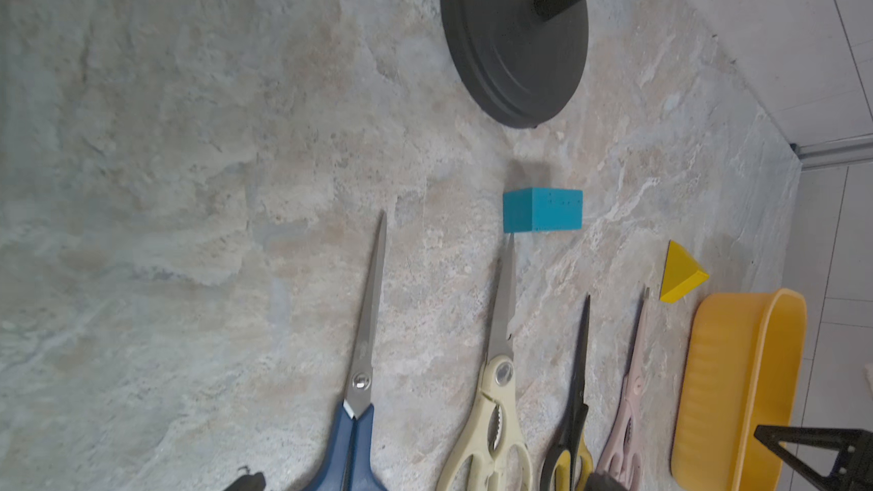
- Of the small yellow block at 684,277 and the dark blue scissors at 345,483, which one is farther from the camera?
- the small yellow block
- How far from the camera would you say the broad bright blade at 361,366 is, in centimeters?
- around 17.7 centimeters
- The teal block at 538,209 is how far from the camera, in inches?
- around 8.1 inches
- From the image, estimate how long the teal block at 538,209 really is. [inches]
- around 2.1 inches
